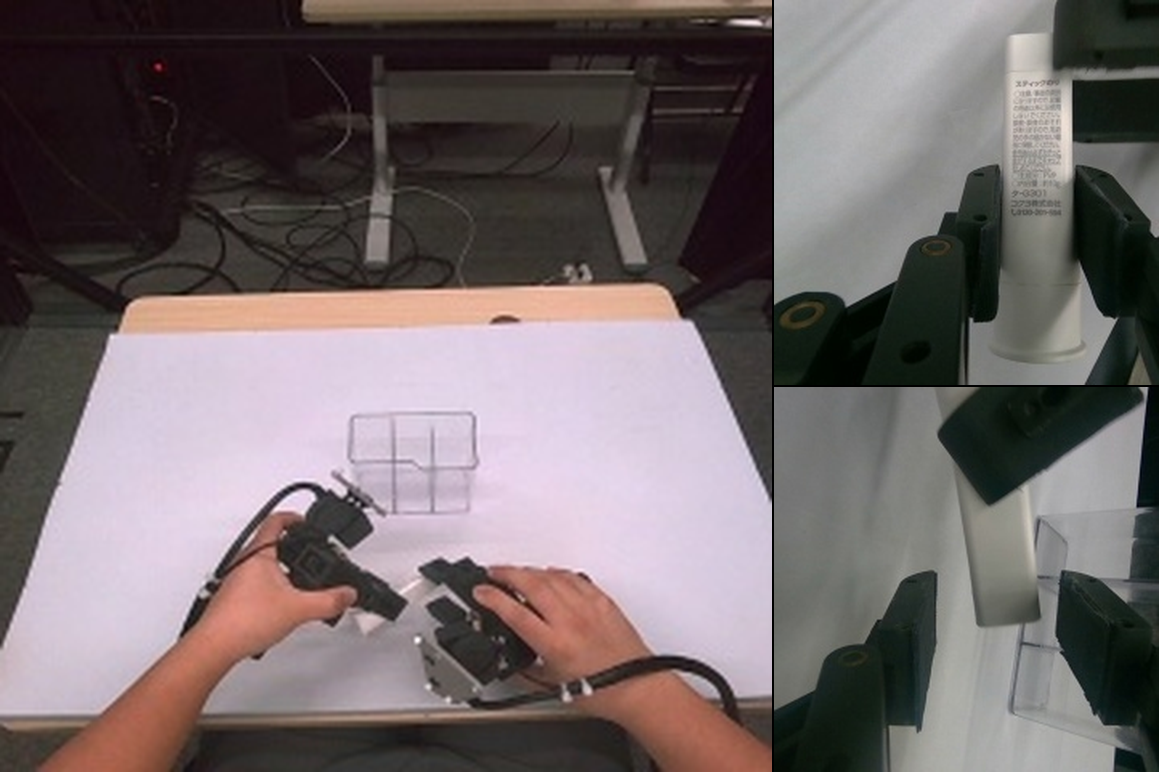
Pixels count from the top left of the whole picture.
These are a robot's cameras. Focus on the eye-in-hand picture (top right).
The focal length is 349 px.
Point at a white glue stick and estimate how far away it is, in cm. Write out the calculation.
Pixel: (1037, 145)
Edge pixels: (1038, 34), (1038, 362)
Size in pixels = 362 - 34 = 328 px
Physical size ≈ 8.2 cm
Distance from the camera = focal length × physical size / size in pixels = 349 × 8.2 / 328 = 8.7 cm
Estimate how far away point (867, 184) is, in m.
0.125
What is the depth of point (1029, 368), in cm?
14.7
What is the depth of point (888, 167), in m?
0.129
